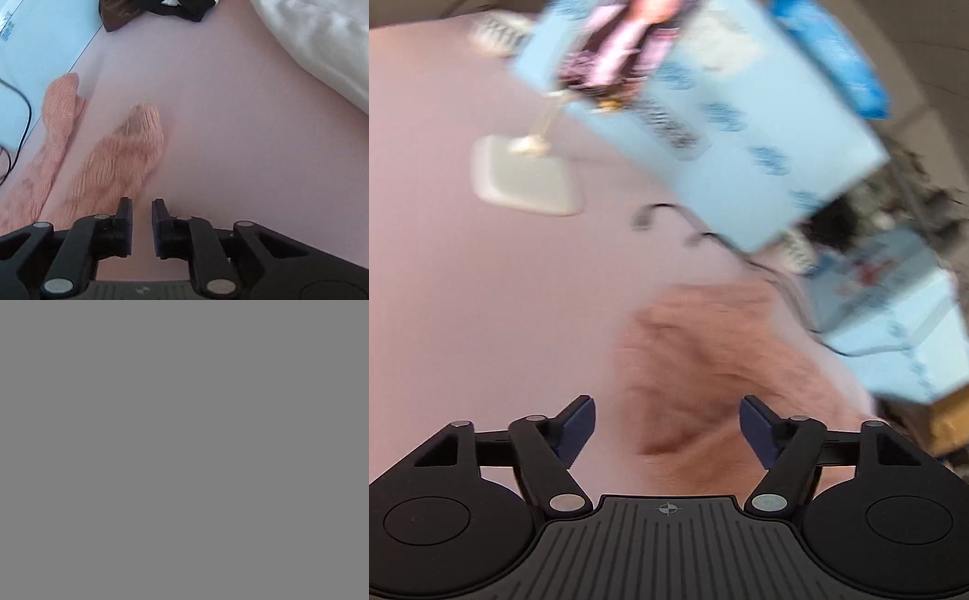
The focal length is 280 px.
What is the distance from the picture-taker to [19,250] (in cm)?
6.5

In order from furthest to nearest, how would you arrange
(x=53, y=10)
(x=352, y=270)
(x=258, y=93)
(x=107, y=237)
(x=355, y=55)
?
(x=53, y=10) → (x=258, y=93) → (x=355, y=55) → (x=107, y=237) → (x=352, y=270)

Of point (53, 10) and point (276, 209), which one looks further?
point (53, 10)

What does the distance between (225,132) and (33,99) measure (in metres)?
0.372

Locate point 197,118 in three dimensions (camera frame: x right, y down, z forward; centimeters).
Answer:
(0.8, -2.0, 17.7)

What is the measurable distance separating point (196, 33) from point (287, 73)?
0.105 m

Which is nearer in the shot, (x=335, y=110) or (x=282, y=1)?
(x=335, y=110)

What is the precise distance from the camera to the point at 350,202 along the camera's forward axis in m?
0.101

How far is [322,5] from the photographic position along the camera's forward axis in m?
0.147

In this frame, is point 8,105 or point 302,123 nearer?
point 302,123

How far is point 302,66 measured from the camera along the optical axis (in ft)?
0.468

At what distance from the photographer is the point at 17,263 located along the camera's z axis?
0.058 m

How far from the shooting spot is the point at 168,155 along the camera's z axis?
181 millimetres

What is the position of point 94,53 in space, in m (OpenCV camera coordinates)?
(-0.126, -0.138, 0.367)

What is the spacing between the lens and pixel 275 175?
0.418 ft

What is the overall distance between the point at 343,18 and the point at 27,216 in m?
0.348

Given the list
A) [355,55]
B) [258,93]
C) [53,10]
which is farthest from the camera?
[53,10]

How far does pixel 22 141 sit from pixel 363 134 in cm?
47.1

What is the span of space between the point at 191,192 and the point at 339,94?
97 millimetres

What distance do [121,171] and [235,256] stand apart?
0.129 metres

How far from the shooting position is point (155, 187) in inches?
7.02

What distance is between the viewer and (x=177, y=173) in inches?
6.69

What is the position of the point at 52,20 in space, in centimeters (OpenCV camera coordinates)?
(-20.1, -20.3, 36.6)
